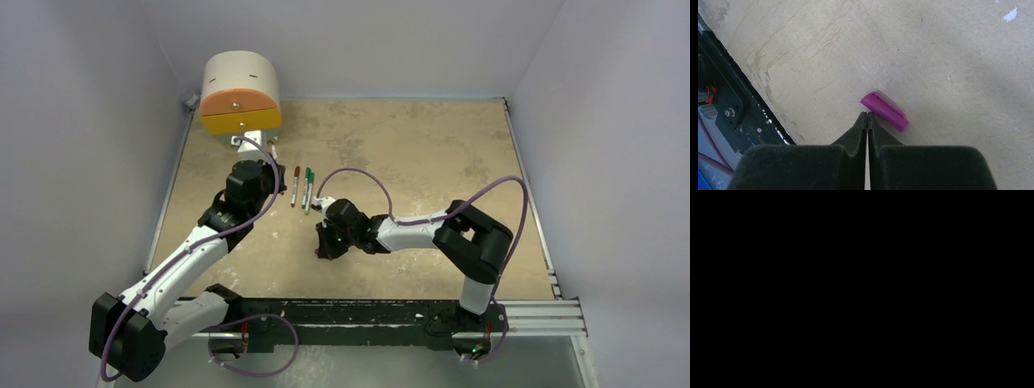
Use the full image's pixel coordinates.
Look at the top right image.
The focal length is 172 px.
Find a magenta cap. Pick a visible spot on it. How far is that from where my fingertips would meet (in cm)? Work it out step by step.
Where the fingertips would meet: pixel (867, 115), depth ≈ 15.0 cm
Magenta cap: pixel (884, 112), depth ≈ 13.8 cm
Forward = object depth - fingertip depth = 13.8 - 15.0 = -1.2 cm
Right of the fingertips ≈ 1.4 cm
Down from the fingertips ≈ -0.4 cm
Distance = √(forward² + right² + down²) = √((-1.2)² + 1.4² + (-0.4)²) = 1.9 cm
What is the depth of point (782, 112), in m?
0.21
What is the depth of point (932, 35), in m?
0.12
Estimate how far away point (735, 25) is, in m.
0.21
